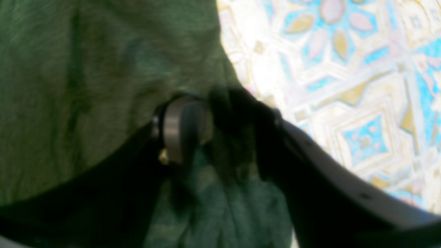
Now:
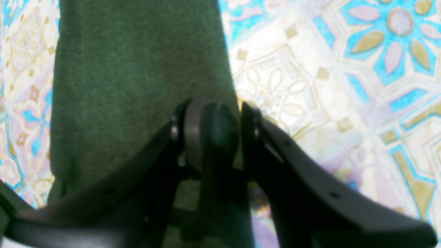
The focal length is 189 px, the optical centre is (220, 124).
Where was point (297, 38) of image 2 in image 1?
[239, 2]
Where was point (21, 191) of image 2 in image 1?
out of view
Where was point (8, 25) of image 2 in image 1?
out of view
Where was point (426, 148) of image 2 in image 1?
[324, 126]
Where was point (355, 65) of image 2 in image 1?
[287, 45]
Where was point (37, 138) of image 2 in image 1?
out of view
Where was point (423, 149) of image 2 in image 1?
[322, 127]
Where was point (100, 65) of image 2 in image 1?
out of view
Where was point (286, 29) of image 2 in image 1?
out of view
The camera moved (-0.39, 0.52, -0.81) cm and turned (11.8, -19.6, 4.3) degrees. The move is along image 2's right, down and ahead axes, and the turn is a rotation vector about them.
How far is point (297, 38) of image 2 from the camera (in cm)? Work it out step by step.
Same point in image 1: (239, 2)
Lens distortion: small
With the camera's turn undone = (239, 2) rotated by (-11.8, 19.6, -4.3) degrees = (296, 40)
Parallax in y = 40 − 38 = 2 px, too small to triangulate
Estimated depth ≈ 12.7 cm
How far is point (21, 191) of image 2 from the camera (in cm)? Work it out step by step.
Same point in image 1: out of view, so can't triangulate
Estimated depth ≈ 18.2 cm
